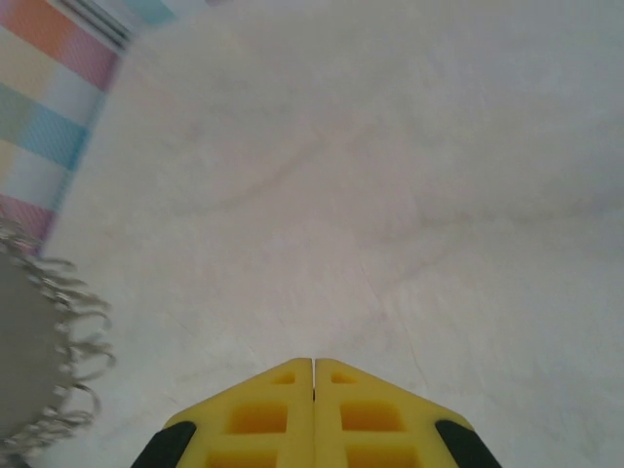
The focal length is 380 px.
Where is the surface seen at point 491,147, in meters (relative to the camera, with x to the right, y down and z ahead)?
(0.143, -0.068, 0.296)

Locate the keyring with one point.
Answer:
(50,331)

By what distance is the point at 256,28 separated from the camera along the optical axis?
51.8 cm

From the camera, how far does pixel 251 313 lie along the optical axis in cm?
36.9

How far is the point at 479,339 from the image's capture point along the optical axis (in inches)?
10.17

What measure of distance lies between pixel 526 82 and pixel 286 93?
0.249m

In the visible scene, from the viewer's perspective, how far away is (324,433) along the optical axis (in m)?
0.061

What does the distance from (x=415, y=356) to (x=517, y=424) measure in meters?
0.073

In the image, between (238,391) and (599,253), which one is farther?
(599,253)

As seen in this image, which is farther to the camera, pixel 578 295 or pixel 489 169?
pixel 489 169

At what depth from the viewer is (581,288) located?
0.779 feet

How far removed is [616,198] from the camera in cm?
24.2

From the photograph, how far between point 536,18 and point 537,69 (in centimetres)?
5.1

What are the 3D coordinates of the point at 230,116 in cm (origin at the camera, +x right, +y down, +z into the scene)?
(-9.8, -15.1, 48.6)

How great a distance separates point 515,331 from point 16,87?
0.817 meters

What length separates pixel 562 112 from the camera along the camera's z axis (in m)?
0.276

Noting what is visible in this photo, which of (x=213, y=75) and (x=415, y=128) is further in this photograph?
(x=213, y=75)

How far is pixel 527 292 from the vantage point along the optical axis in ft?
0.827
